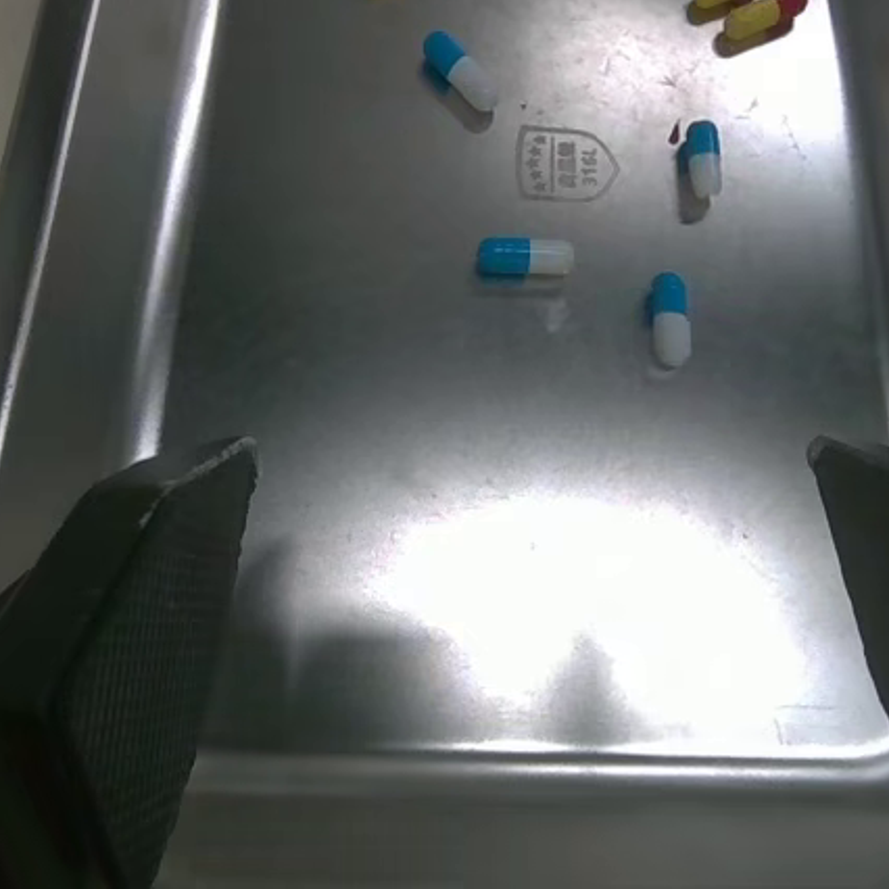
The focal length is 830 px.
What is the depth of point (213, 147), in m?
0.180
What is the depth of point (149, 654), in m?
0.068
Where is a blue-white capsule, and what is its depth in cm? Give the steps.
Location: (668, 303)
Edge pixels: (666, 272), (673, 368)
Apparent size = sqrt((673 - 666)**2 + (368 - 272)**2) = 96 px
Real size ~ 2.1 cm
Distance from the camera = focal length * real size / apparent size = 830 * 2.1 / 96 = 18.2 cm
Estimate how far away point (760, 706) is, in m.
0.148
